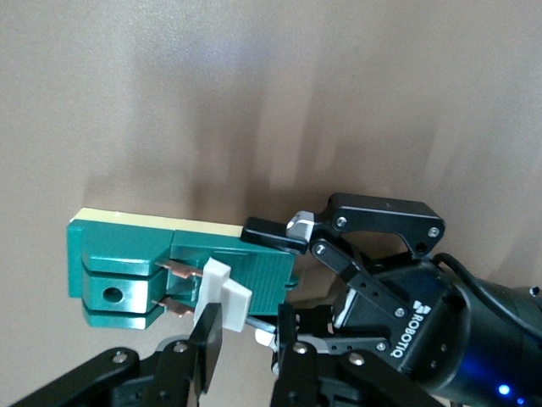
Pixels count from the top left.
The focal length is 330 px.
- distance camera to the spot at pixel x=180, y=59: 0.16 metres.
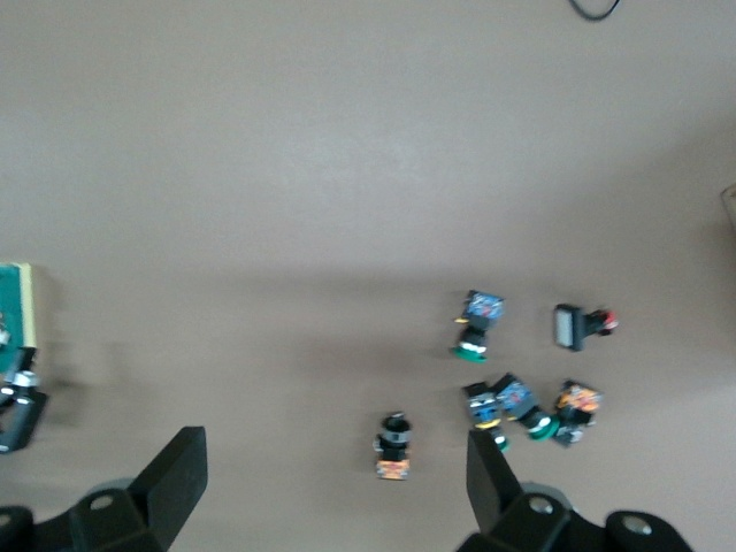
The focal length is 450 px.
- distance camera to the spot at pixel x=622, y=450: 0.55 metres.
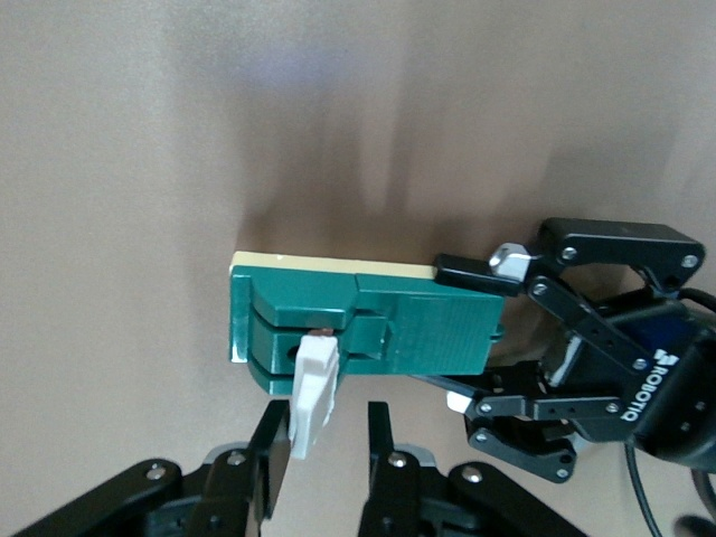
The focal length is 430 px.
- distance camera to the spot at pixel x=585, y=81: 0.18 metres.
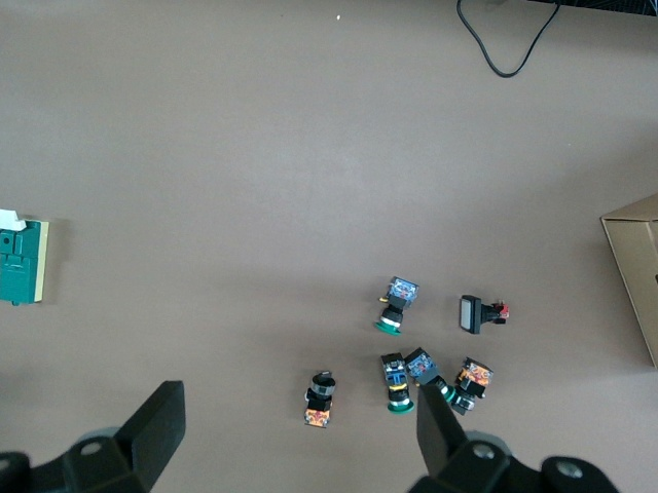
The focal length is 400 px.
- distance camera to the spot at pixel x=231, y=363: 0.59 metres.
